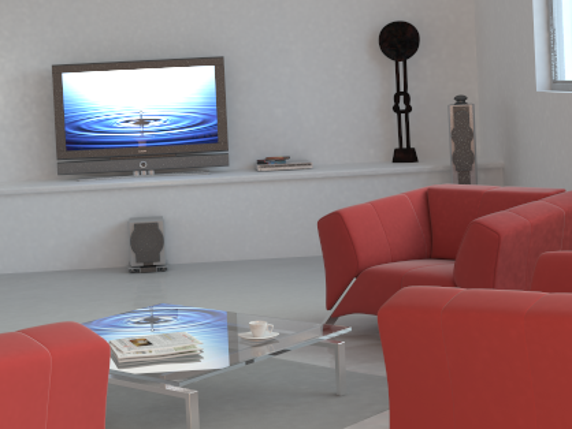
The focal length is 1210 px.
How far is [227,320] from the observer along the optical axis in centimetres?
567

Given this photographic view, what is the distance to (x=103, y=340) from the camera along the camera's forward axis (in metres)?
3.77

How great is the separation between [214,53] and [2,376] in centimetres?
656

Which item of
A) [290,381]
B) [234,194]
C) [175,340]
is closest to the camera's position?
[175,340]

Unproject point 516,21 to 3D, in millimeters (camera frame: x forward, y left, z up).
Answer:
(8845, -1665, 1405)

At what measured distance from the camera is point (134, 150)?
31.2 feet

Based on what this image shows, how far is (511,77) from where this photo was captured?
29.8 ft

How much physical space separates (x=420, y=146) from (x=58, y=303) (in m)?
3.55

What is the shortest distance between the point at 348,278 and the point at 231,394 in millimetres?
1227

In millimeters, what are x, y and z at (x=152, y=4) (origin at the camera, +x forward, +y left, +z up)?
(9623, 1071, 1687)

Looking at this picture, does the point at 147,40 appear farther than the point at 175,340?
Yes

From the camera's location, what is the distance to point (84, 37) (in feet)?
31.5

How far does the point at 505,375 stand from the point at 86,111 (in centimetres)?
615

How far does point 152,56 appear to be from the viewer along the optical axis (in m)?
9.67

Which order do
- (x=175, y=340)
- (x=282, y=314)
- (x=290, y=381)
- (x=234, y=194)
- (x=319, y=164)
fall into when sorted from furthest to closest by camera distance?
(x=319, y=164) > (x=234, y=194) > (x=282, y=314) > (x=290, y=381) > (x=175, y=340)

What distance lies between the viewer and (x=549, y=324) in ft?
12.1

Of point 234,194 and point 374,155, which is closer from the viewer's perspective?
point 234,194

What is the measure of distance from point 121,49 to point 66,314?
2923 millimetres

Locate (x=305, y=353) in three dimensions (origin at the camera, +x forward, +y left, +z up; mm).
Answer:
(6241, -95, -698)

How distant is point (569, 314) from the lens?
3637 mm

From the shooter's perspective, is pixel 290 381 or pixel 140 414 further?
pixel 290 381

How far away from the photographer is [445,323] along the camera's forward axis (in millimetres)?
3942

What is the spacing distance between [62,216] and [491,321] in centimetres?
582
